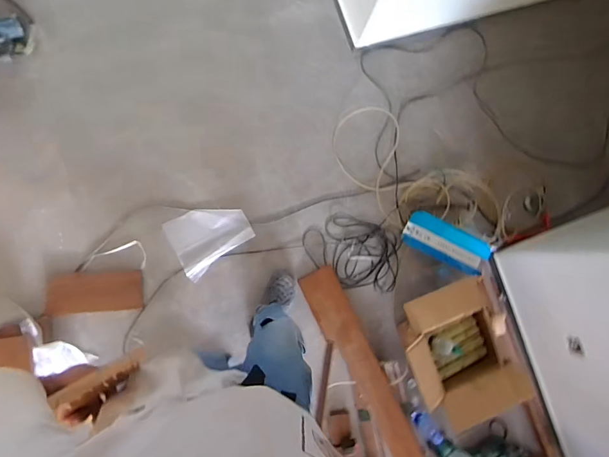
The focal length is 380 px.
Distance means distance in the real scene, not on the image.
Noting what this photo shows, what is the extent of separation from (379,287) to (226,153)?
824mm

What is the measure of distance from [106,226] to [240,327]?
0.634 metres

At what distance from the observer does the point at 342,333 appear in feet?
4.742

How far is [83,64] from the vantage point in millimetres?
1516

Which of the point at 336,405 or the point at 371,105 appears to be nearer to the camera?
the point at 336,405

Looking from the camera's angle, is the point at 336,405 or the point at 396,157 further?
the point at 396,157

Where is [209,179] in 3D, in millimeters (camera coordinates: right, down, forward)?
(-372, -196, 1538)

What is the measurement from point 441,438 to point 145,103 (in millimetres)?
1664

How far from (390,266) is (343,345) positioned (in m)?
0.367

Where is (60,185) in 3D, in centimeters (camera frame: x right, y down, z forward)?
(-91.2, -16.2, 148.1)

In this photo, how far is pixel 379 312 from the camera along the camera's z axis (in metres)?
1.521

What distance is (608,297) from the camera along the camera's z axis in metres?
1.017

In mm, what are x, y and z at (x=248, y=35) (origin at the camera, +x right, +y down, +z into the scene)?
(-227, -798, 1590)

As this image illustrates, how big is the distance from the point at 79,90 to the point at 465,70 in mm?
1571

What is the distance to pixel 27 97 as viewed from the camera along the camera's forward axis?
1.452 metres

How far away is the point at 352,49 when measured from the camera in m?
1.626

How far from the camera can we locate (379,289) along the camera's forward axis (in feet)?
5.046

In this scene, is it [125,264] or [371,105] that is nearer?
[125,264]

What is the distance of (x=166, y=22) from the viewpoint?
157.7 cm

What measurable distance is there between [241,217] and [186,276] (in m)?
0.309

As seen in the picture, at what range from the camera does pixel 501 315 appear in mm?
1443
